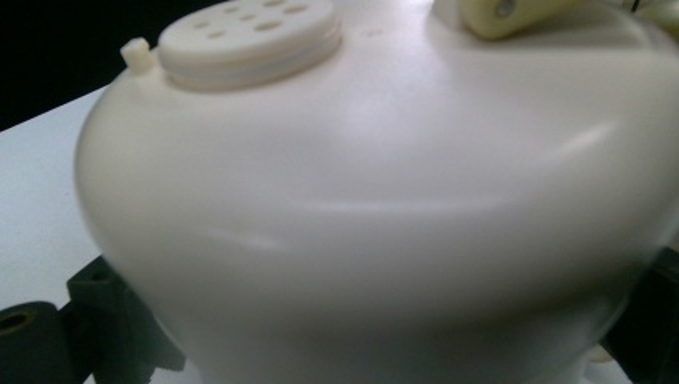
For the point at (42,127) and the point at (24,280), which is farther from the camera?
A: the point at (42,127)
B: the point at (24,280)

A

For the point at (40,210) and the point at (28,285), which is farther from the camera?
A: the point at (28,285)
B: the point at (40,210)

B

For the point at (44,159) and the point at (34,250), which is farther from the camera?
A: the point at (44,159)
B: the point at (34,250)

A

Range to the point at (18,228)?
A: 133 mm
B: 529 mm
C: 210 mm
D: 334 mm

C

What distance separates the point at (34,250) from the point at (42,127)?
A: 186 mm
B: 317 mm

A

Give me the direct distance from the point at (44,159) to the point at (18,228).
A: 86 mm
B: 47 mm
C: 289 mm
D: 157 mm

A

